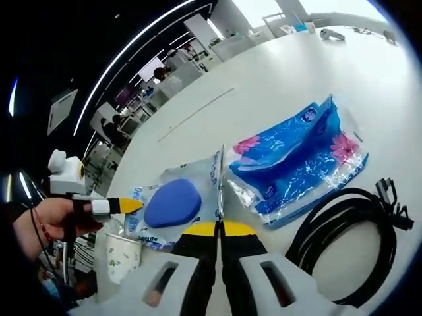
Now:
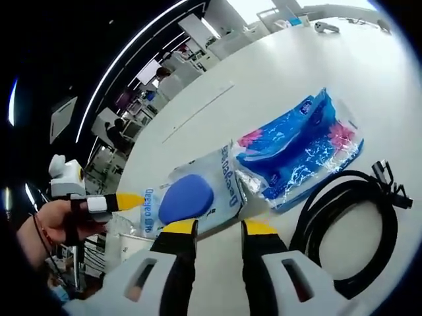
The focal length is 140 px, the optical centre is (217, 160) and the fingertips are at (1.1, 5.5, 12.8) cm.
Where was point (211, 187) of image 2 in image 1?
[200, 194]
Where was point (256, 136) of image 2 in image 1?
[252, 143]
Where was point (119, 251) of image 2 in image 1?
[105, 251]
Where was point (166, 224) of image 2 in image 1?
[151, 226]
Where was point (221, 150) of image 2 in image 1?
[214, 156]
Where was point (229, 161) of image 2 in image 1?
[216, 167]
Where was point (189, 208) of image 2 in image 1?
[176, 213]
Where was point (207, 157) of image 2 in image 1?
[199, 163]
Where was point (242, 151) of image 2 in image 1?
[237, 159]
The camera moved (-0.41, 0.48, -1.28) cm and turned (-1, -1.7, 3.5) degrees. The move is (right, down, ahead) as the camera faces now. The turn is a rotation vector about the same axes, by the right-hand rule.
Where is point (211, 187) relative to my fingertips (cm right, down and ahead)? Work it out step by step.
Same point in image 1: (200, 194)
Lens distortion: small
Corrected for the turn = (200, 194) rotated by (1, 1.7, -3.5) degrees = (206, 192)
Disparity in x = 206 - 211 = -5 px, too small to triangulate
Depth by eye ~ 18.0 cm
Right of the camera = (x - centre x) * depth / focal length = (211 - 217) * 18.0 / 140 = -0.8 cm
Down from the camera = (y - centre y) * depth / focal length = (187 - 160) * 18.0 / 140 = 3.5 cm
From the fingertips = (right, down, depth) - fingertips = (-0.8, 3.5, 18.0) - (1.1, 5.5, 12.8) = (-1.9, -2.0, 5.2) cm
Would closing now pinch that exact spot? no
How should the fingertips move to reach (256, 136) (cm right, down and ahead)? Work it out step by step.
Same point in image 1: (252, 143)
Lens distortion: small
Corrected for the turn = (252, 143) rotated by (1, 1.7, -3.5) degrees = (255, 138)
Disparity in y = 138 - 136 = 2 px, too small to triangulate
Depth by eye ~ 17.5 cm
Right of the camera ~ 5.0 cm
Down from the camera ~ -3.1 cm
From the fingertips = (right, down, depth) - fingertips = (5.0, -3.1, 17.5) - (1.1, 5.5, 12.8) = (3.9, -8.6, 4.7) cm
Would closing now pinch that exact spot? no
